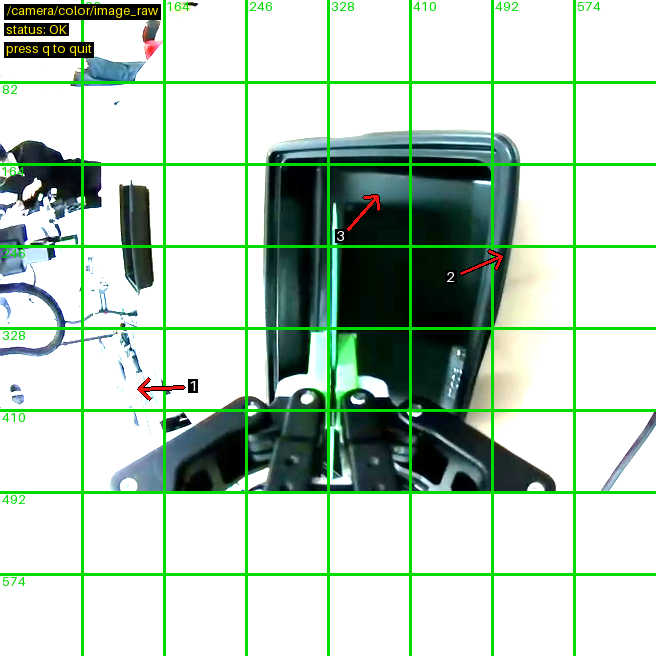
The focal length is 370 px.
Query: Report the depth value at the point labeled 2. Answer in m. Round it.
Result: 0.1 m
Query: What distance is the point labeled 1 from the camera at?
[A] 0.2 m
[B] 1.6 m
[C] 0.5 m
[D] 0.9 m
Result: B
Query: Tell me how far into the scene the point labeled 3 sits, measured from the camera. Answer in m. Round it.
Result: 0.2 m
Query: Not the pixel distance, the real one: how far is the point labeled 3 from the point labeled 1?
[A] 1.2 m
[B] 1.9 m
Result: B
